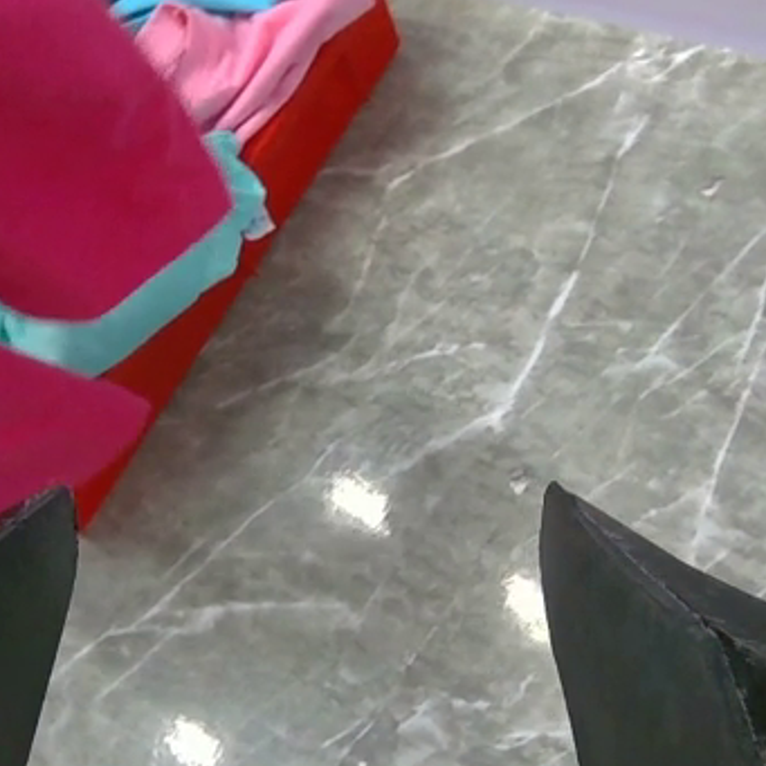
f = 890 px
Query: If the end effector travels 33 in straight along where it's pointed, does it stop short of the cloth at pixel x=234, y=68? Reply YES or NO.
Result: NO
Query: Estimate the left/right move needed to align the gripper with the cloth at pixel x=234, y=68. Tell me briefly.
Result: Looks like 2.2 in to the left.
